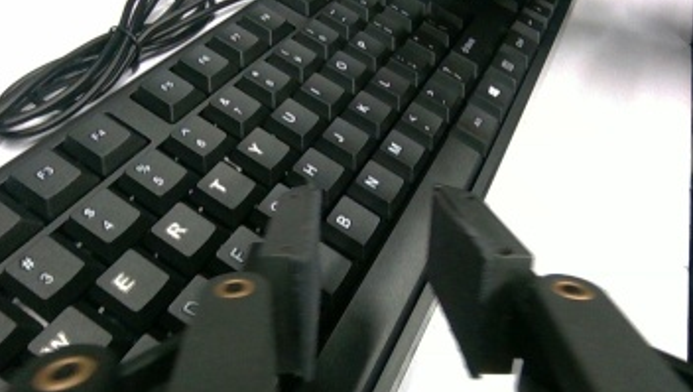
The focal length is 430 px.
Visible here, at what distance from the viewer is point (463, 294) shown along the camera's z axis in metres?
0.082

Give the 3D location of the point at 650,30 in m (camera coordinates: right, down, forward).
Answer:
(0.208, -0.113, 0.292)

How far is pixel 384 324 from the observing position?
0.399 feet

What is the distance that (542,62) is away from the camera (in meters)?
0.222

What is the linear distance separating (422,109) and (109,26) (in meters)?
0.145

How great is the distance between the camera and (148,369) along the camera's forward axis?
6.3 centimetres

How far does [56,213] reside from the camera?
11.7 centimetres

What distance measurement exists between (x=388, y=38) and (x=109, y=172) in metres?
0.129

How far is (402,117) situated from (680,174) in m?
0.153

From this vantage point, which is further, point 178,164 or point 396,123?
point 396,123

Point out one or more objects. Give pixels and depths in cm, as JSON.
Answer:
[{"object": "black keyboard", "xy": [315, 95], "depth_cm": 16.2}]

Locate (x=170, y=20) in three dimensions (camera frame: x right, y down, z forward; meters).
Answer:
(-0.076, -0.076, 0.182)

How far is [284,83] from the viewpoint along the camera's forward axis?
0.161m

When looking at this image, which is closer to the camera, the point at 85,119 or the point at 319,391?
the point at 319,391

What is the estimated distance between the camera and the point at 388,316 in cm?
12.3

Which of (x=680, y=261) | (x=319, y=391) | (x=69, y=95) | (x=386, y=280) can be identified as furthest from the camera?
(x=680, y=261)

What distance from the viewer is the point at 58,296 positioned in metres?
0.104
